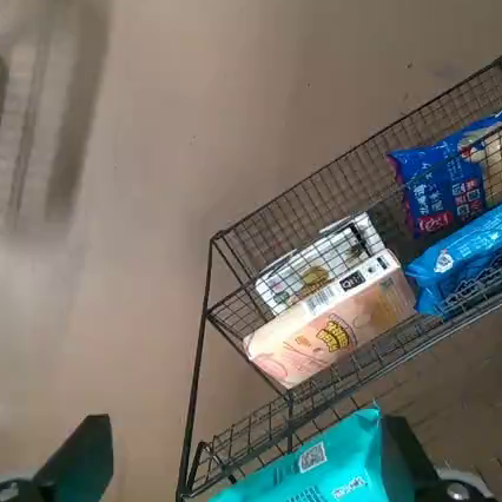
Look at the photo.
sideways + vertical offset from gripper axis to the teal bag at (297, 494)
right: 1.9 centimeters and down: 6.9 centimeters

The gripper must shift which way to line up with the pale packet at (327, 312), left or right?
right

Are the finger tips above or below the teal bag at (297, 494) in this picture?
above

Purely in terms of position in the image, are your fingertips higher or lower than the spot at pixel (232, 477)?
higher

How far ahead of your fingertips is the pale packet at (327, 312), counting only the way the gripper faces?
23.7 centimeters

